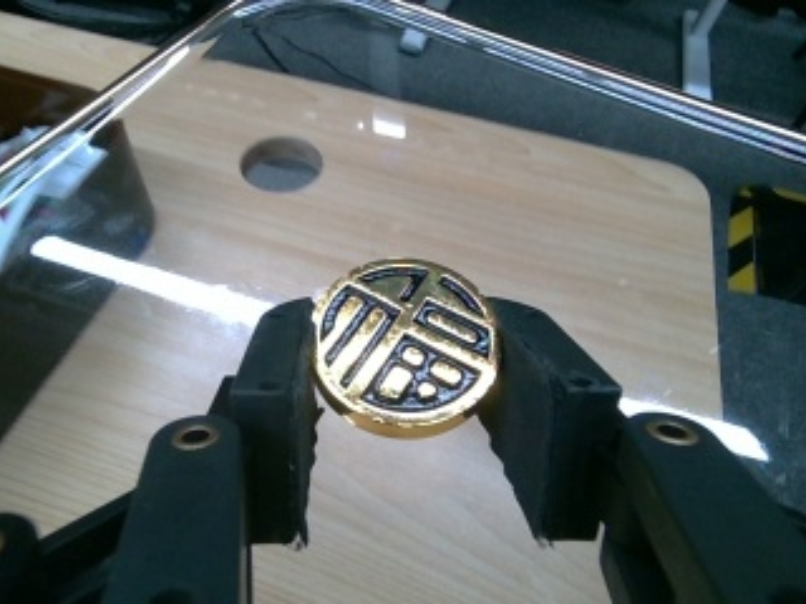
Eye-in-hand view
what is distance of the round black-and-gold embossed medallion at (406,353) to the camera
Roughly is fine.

9 centimetres

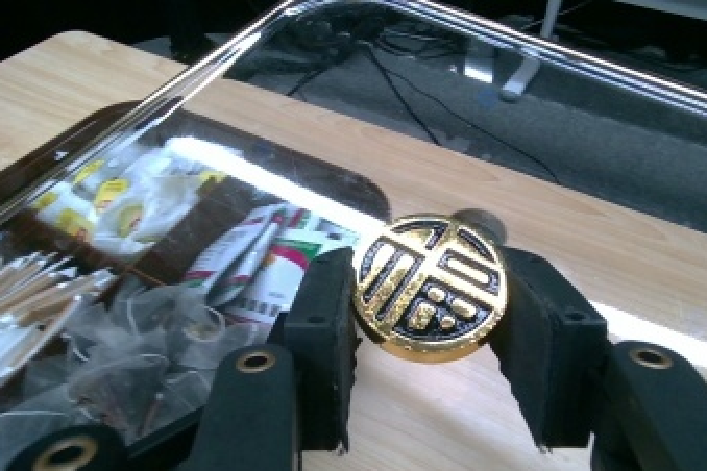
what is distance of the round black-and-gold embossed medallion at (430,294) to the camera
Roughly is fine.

9 centimetres

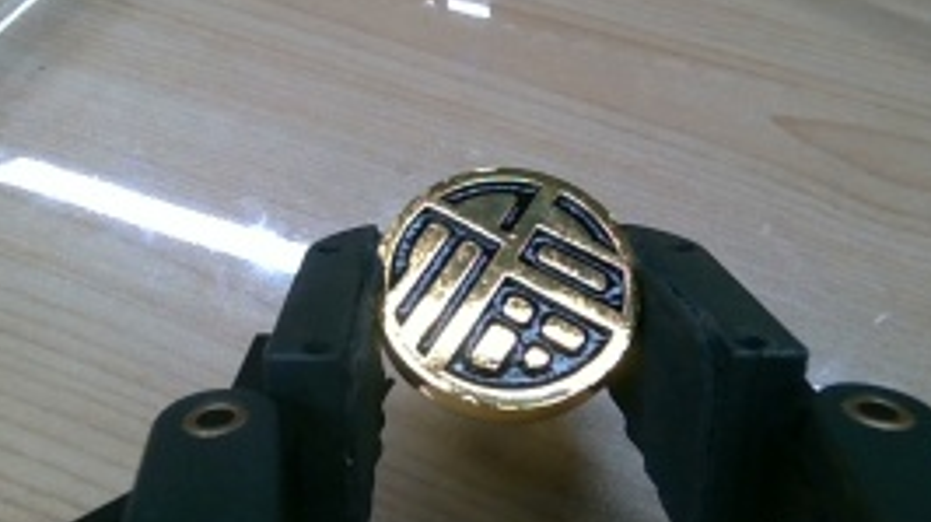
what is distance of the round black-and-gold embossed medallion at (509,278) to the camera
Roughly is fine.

9 centimetres

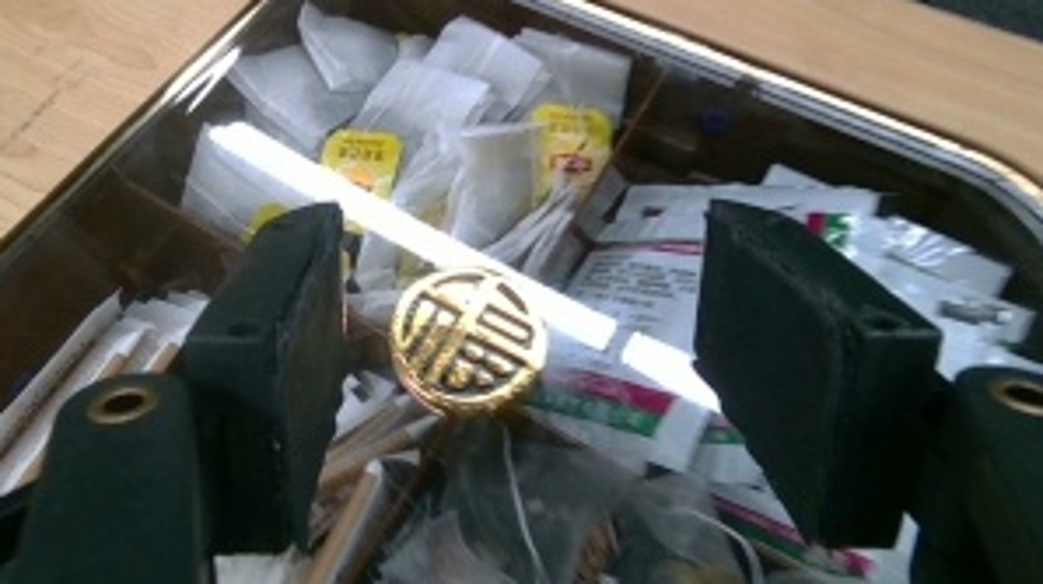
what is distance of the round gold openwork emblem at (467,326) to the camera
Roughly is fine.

16 centimetres

